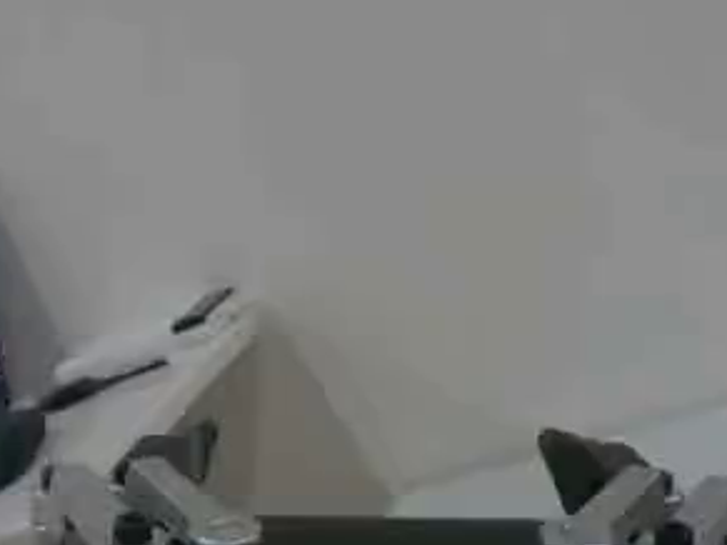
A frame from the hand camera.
The point at 363,388 appears at a camera distance of 73.5 centimeters.
From the look of it, the point at 570,126 is 63.1 centimeters from the camera.
Relative to the camera, the point at 535,303 sits at a depth of 67.7 centimeters.
Measured from the camera, the point at 460,121 is 65.1 centimeters away.
The Euclidean distance from the point at 143,156 to the point at 460,121 measures 28.4 centimeters.
The distance between the lens and the point at 470,296 is 68.9 centimeters.
The point at 143,156 lies at roughly 72.8 centimeters from the camera.
